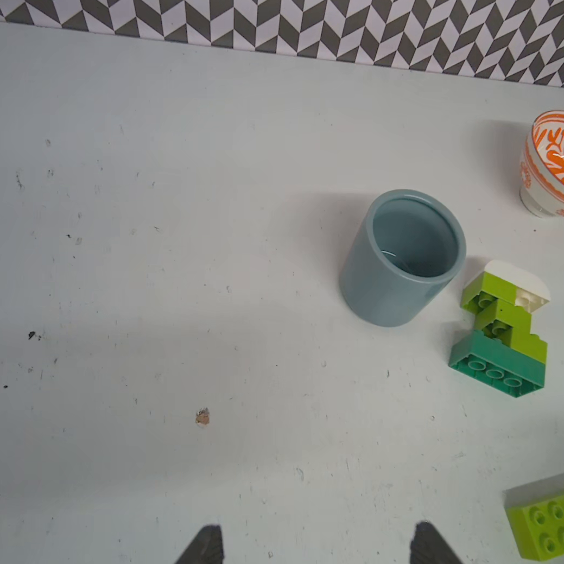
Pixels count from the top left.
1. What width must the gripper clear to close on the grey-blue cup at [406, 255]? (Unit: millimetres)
70 millimetres
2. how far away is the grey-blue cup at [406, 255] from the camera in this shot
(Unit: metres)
0.313 metres
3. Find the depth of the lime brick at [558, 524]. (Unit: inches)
10.1 inches
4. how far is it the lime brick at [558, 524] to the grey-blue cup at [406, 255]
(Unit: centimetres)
21.6 centimetres
